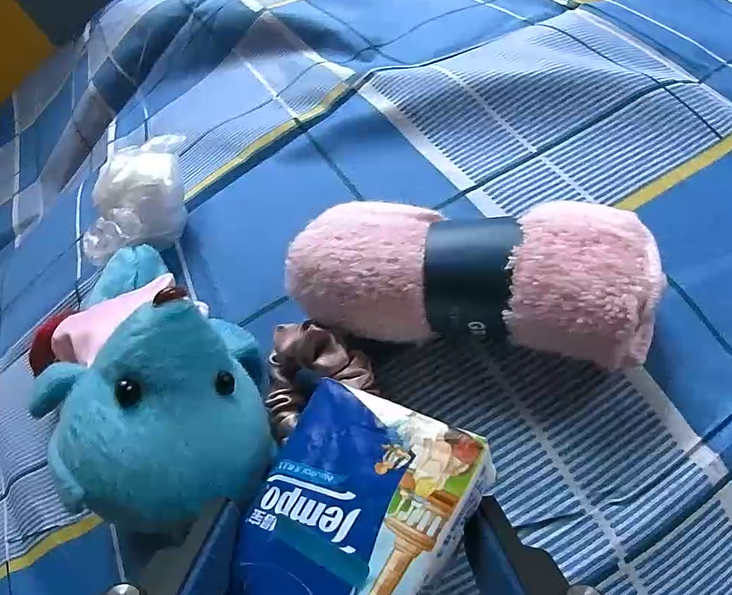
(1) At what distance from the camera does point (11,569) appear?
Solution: Depth: 16.4 cm.
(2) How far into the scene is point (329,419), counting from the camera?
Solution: Roughly 11.1 cm from the viewpoint.
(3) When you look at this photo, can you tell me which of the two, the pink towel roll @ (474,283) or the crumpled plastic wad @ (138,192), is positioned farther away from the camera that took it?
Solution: It would be the crumpled plastic wad.
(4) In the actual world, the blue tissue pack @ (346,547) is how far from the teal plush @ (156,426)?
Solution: Roughly 5.9 cm in a straight line.
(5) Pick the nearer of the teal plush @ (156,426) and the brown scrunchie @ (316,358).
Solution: The teal plush, it seems.
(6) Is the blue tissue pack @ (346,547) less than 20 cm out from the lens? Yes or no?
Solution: Yes.
